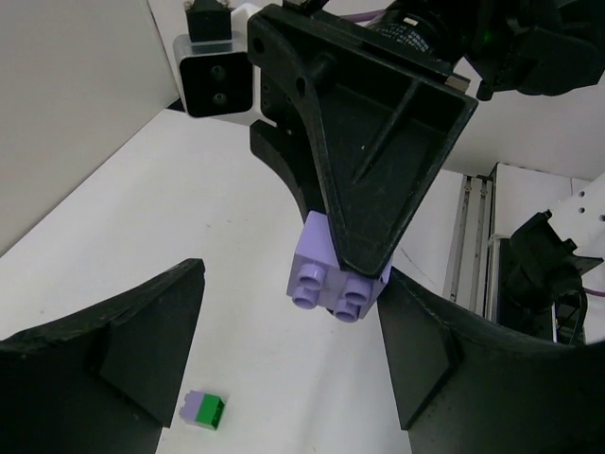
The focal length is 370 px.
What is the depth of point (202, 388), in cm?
47.3
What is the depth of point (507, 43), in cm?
20.3
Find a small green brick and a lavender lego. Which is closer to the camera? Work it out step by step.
Small green brick: pixel (211, 410), depth ~ 42.6 cm
Lavender lego: pixel (318, 283), depth ~ 12.3 cm
Comparison: 12.3 < 42.6
Closer: lavender lego
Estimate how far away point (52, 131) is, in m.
0.65
